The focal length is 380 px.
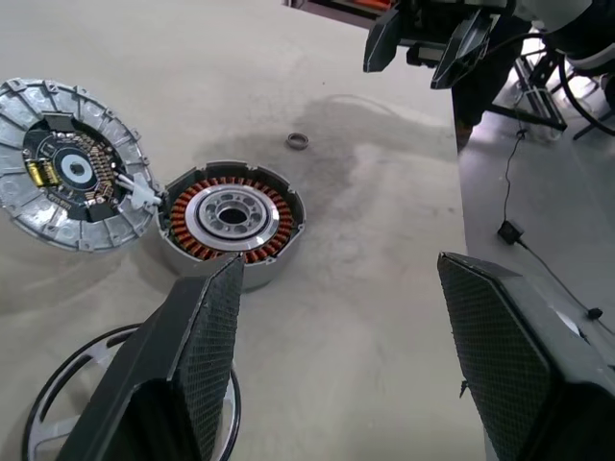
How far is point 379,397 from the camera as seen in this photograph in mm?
202

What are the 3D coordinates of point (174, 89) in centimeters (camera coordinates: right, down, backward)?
(-12.2, -13.9, -36.0)

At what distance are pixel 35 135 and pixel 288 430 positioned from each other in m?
0.187

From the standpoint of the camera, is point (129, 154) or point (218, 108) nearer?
point (129, 154)

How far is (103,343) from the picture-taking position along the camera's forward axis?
6.90 inches

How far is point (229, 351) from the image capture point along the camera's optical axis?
9.3 centimetres

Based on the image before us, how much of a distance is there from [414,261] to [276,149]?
152 mm

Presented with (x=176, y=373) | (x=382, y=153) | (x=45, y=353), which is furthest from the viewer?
(x=382, y=153)

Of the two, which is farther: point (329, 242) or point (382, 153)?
point (382, 153)

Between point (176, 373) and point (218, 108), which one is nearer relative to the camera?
point (176, 373)

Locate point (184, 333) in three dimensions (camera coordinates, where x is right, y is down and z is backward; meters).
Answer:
(-0.021, 0.018, -0.066)

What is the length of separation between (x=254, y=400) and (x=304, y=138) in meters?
0.236

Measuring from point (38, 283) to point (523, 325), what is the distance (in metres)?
0.236

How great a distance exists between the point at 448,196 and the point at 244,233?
0.200 m

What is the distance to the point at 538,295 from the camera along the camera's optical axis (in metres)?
0.073

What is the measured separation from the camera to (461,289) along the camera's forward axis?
93 millimetres

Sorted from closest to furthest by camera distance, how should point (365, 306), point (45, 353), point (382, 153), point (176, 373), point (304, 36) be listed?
point (176, 373) → point (45, 353) → point (365, 306) → point (382, 153) → point (304, 36)

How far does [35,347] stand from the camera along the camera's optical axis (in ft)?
0.613

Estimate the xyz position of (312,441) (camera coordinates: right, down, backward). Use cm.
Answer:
(0.5, 10.1, -18.1)

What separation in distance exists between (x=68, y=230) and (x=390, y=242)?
0.206m

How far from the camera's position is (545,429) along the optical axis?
0.061m

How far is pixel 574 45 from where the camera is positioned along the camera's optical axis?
306 mm

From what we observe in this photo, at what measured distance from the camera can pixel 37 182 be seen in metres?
0.173
